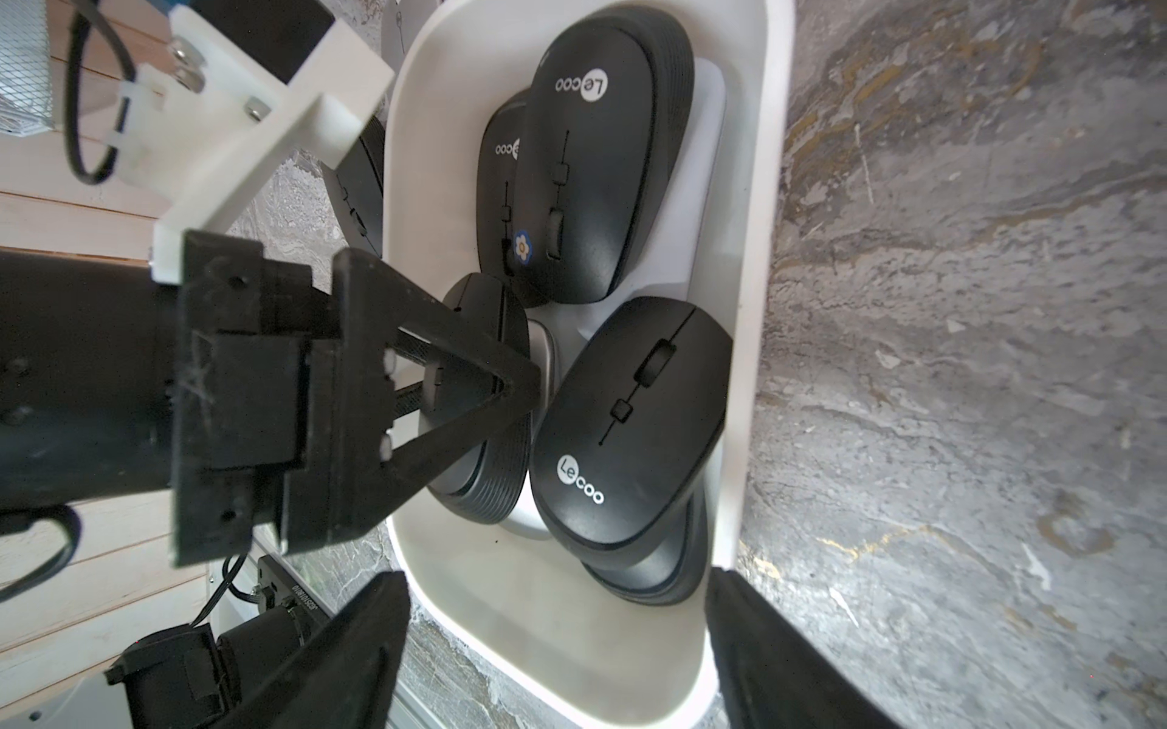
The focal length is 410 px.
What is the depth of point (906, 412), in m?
0.138
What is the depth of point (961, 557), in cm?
13.3
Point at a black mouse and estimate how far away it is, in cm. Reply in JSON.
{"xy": [609, 99], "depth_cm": 13.1}
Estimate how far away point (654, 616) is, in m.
0.165
